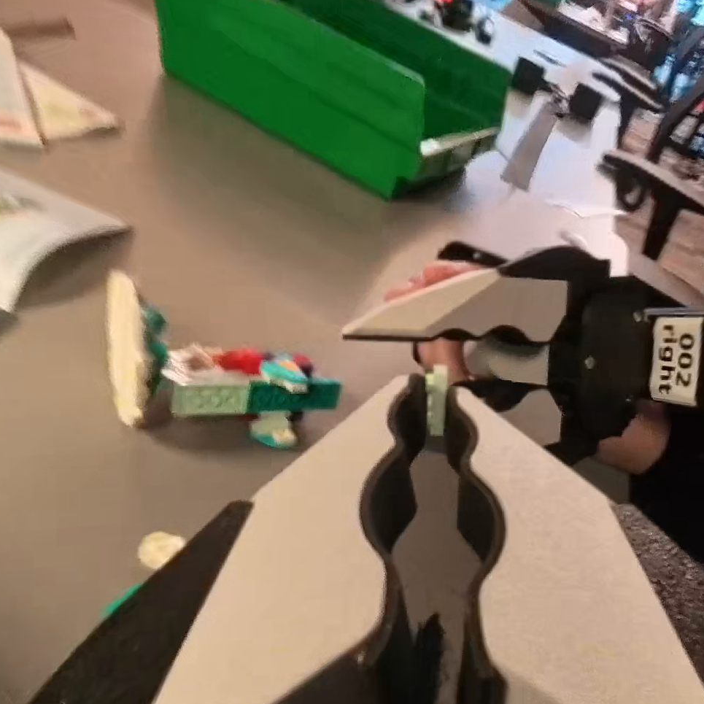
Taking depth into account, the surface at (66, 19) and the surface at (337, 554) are 28.9 inches apart.
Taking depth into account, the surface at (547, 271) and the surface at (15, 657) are 9.1 inches apart.
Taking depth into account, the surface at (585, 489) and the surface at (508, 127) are 47.9 inches apart.
